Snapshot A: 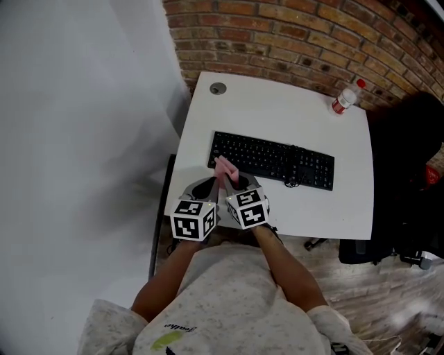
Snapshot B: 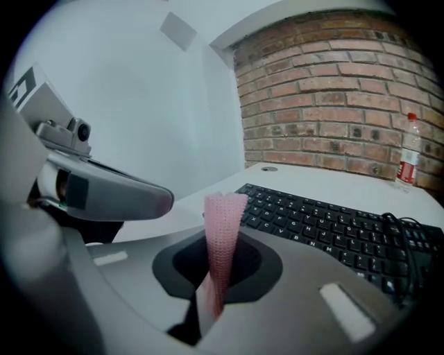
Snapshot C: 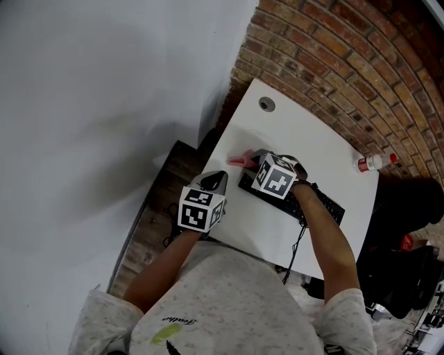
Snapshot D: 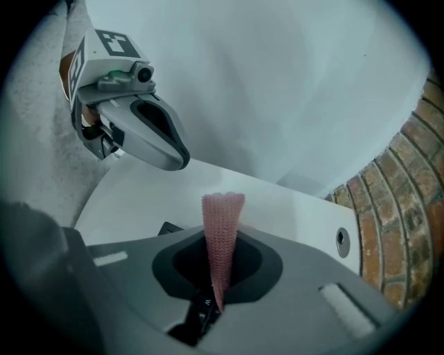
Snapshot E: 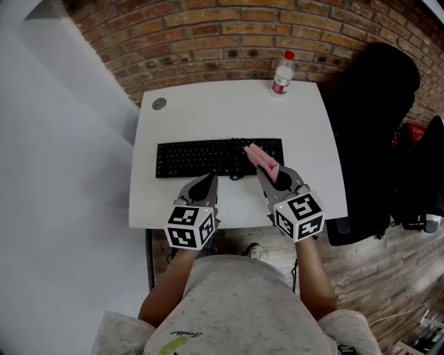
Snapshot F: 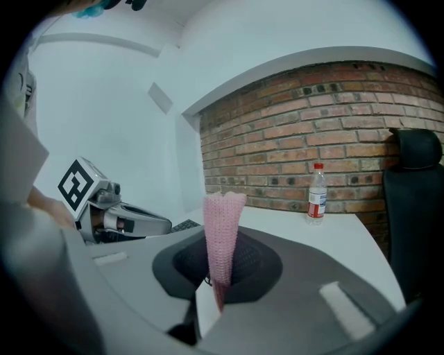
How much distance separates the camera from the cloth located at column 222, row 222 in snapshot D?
72 mm
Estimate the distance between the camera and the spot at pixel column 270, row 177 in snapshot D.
375 mm
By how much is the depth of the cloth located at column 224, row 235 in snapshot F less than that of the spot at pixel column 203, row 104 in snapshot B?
330 mm
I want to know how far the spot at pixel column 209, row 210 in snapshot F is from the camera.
77 mm
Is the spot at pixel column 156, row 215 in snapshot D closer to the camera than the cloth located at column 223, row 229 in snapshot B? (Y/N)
N
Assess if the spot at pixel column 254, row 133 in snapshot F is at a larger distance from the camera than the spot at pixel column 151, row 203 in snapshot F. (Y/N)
N
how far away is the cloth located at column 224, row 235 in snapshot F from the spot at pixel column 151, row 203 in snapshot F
746 mm
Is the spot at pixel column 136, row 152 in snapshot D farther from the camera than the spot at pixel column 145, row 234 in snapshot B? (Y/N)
N
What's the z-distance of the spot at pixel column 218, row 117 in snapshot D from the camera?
300 mm
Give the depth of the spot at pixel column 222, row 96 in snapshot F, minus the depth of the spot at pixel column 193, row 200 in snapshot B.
302 mm
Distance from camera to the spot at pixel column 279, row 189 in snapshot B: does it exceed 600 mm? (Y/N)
N
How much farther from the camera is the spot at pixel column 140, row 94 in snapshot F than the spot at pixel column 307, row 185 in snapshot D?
232 mm
